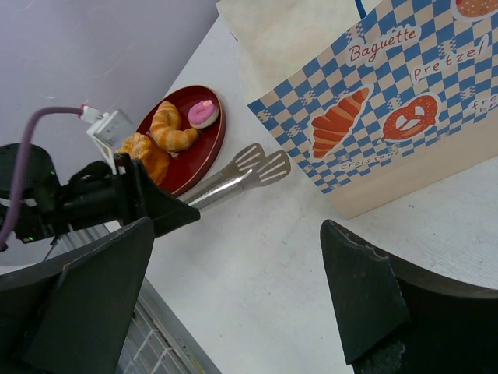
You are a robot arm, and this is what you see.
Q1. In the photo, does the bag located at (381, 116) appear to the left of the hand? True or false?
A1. false

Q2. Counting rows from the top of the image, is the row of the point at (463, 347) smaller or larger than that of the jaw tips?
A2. larger

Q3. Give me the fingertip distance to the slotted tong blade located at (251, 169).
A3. 12.1 in

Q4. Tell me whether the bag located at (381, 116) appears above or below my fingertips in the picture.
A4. above

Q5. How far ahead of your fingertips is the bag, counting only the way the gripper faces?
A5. 5.5 in

